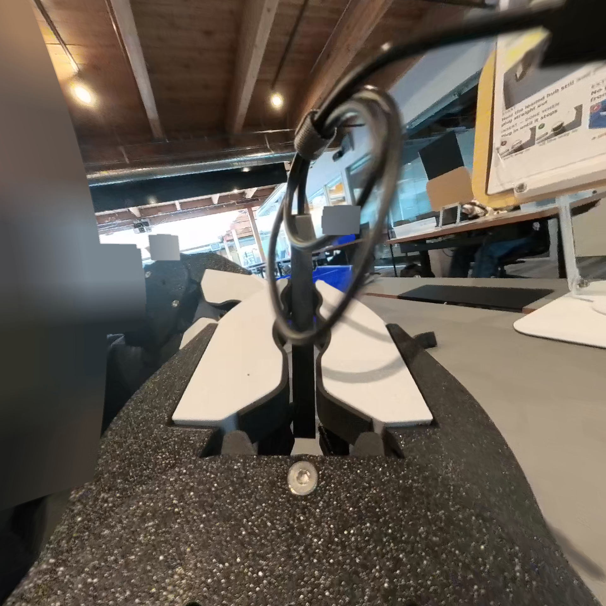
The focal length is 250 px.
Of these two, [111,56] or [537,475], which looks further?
[111,56]

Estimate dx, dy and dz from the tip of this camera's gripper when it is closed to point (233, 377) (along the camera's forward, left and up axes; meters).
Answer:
(-0.069, 0.020, -0.031)

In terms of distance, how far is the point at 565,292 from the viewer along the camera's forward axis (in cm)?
38.6

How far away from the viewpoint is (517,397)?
212 millimetres

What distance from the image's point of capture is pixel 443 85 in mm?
3559

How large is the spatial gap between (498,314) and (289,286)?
15.19 inches

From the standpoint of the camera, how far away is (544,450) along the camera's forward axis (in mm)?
163

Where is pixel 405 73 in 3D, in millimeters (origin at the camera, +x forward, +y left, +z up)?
(3980, -1608, 3590)

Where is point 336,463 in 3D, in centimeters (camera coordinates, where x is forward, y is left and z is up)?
(5.1, -0.7, -3.2)

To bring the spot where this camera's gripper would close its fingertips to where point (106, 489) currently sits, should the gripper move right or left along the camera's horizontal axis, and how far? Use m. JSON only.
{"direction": "left", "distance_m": 0.039}

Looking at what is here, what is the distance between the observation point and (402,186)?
480.2 cm

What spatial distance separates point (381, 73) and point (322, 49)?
4.012ft

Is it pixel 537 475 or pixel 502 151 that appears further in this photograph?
pixel 502 151

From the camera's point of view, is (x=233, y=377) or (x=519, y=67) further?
(x=519, y=67)

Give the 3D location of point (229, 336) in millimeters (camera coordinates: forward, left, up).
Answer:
(88, 25, -12)

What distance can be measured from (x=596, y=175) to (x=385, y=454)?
1.278 ft

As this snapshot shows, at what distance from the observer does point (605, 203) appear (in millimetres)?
2564

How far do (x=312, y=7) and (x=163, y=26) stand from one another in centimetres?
166.1

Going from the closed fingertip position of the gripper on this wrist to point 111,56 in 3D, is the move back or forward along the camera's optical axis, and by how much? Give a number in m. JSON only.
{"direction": "forward", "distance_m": 2.703}

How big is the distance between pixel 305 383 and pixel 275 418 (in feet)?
0.193

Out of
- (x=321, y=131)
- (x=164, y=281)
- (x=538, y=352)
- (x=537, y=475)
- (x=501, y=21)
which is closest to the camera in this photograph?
(x=501, y=21)

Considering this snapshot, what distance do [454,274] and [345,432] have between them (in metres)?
2.493

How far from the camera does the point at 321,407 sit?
73 mm

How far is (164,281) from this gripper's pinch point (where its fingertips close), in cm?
12.5

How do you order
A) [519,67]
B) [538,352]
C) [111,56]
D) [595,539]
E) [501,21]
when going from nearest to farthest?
[501,21]
[595,539]
[538,352]
[519,67]
[111,56]

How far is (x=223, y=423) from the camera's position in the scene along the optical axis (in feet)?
0.203

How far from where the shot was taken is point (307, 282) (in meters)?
0.119
